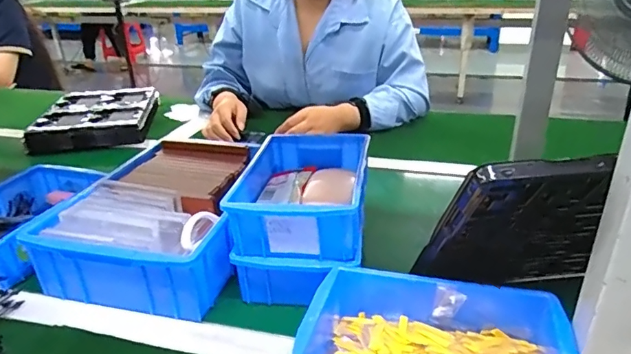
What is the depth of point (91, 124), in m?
1.01
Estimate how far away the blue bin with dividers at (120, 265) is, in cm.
58.3
